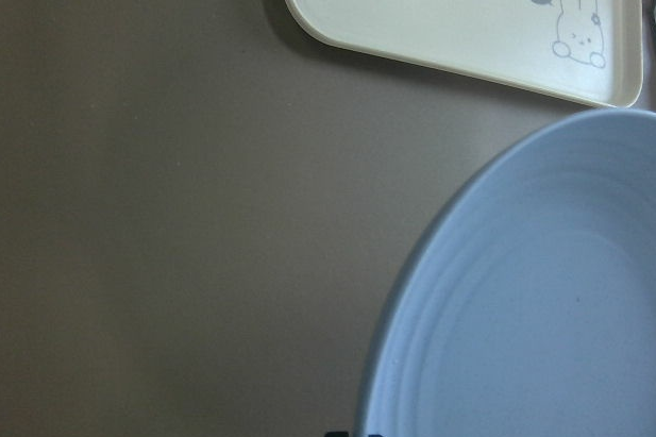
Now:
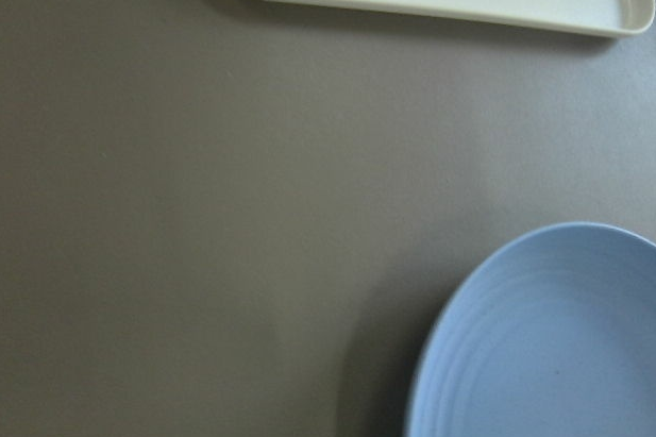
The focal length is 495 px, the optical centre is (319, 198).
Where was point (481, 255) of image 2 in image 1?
hidden
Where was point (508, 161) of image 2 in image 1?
hidden
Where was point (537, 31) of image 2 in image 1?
[543, 95]
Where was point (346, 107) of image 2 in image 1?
[381, 147]
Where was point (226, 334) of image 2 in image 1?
[266, 325]
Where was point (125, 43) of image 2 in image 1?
[213, 70]
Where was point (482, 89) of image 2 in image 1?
[490, 142]
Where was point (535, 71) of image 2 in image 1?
[535, 130]
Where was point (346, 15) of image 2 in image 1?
[393, 64]
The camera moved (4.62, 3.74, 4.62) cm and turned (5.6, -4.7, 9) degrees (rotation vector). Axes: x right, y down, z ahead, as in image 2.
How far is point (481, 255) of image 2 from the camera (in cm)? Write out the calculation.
Same point in image 1: hidden, so can't triangulate
Depth by eye ≈ 26.4 cm
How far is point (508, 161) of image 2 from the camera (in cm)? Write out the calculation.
Same point in image 1: hidden, so can't triangulate
Depth by eye ≈ 28.3 cm
